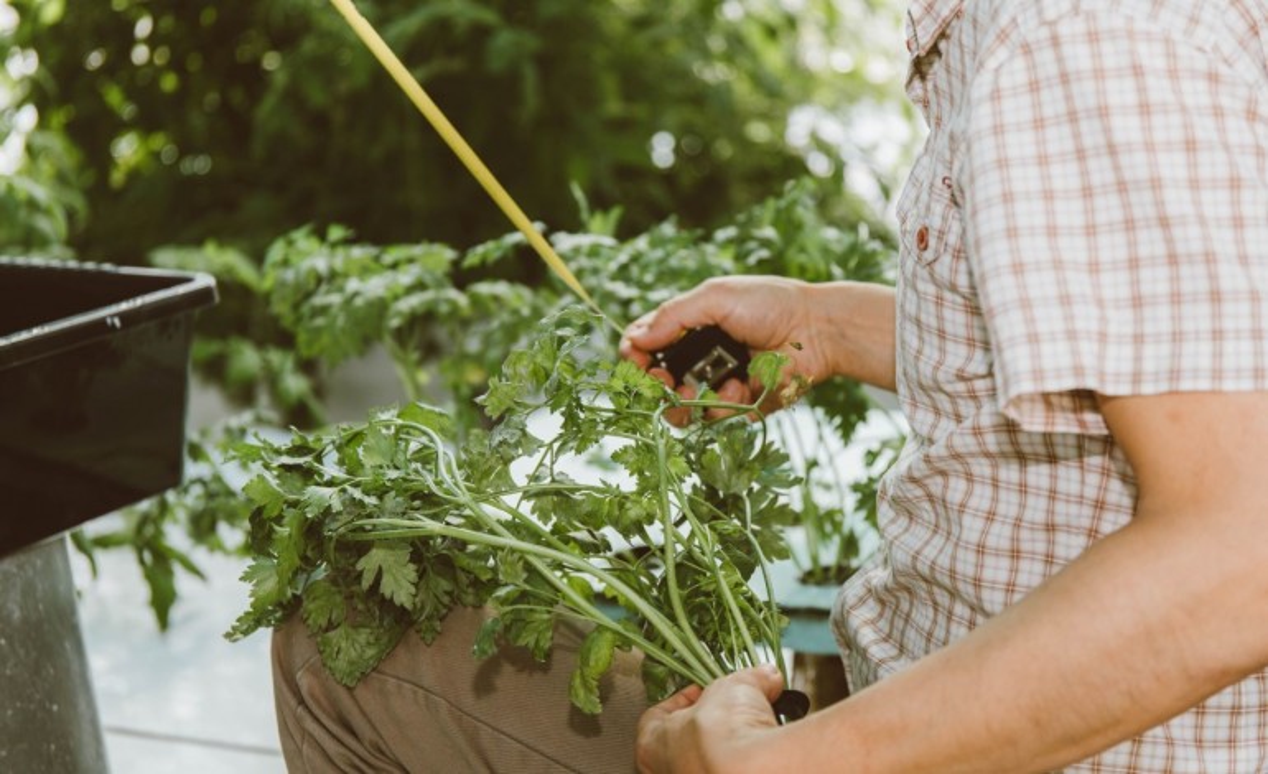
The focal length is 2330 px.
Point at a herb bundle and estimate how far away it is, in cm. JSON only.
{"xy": [532, 526], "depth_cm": 141.2}
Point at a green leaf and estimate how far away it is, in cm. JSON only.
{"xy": [592, 669], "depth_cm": 135.0}
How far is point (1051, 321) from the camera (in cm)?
113.9
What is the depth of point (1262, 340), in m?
1.131
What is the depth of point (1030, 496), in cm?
126.3
